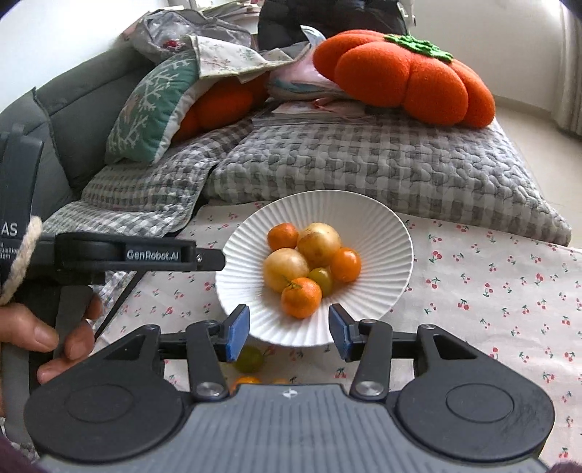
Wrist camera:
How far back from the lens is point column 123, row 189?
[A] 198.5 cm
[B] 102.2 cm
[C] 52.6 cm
[C]

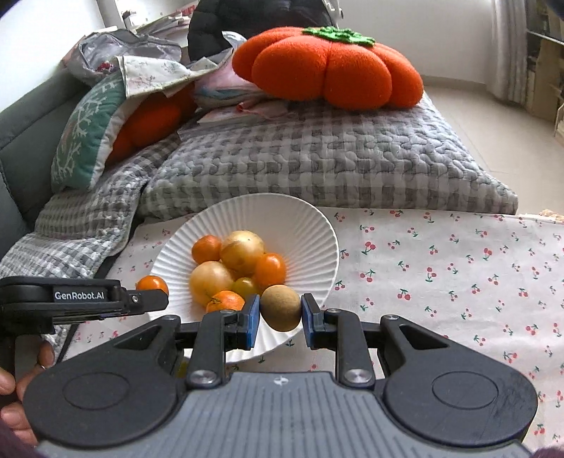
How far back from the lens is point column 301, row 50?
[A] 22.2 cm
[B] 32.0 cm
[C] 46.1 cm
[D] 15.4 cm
[B]

